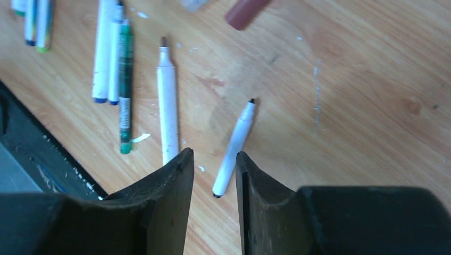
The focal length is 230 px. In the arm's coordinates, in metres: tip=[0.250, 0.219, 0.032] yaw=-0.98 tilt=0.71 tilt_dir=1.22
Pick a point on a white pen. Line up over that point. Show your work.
White pen: at (243, 125)
Where the gripper would land: (228, 142)
Error right in the image ≈ 0.015 m
Error up in the image ≈ 0.017 m
Image right, in the arm's axes = (cos(yaw), sin(yaw)) = (cos(-0.98), sin(-0.98)) = (0.557, -0.830)
Image up, in the arm's axes = (-sin(yaw), cos(yaw)) = (0.830, 0.557)
Move = error right * image right + error up * image up = 0.015 * (0.557, -0.830) + 0.017 * (0.830, 0.557) = (0.022, -0.003) m
New position = tip + move = (0.250, 0.219) + (0.022, -0.003) = (0.272, 0.216) m
Length of the move = sqrt(0.022^2 + (-0.003)^2) = 0.022 m
Lined up to begin with (within 0.02 m)? 0.022 >= 0.02, so no
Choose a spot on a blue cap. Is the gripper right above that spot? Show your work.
Blue cap: at (98, 100)
Where the gripper would land: (228, 142)
Error right in the image ≈ -0.129 m
Error up in the image ≈ 0.021 m
Image right, in the arm's axes = (cos(yaw), sin(yaw)) = (cos(-0.98), sin(-0.98)) = (0.557, -0.830)
Image up, in the arm's axes = (-sin(yaw), cos(yaw)) = (0.830, 0.557)
Move = error right * image right + error up * image up = -0.129 * (0.557, -0.830) + 0.021 * (0.830, 0.557) = (-0.054, 0.119) m
New position = tip + move = (0.250, 0.219) + (-0.054, 0.119) = (0.196, 0.338) m
Length of the move = sqrt((-0.054)^2 + 0.119^2) = 0.131 m
Lined up (within 0.02 m)? 0.131 >= 0.02, so no
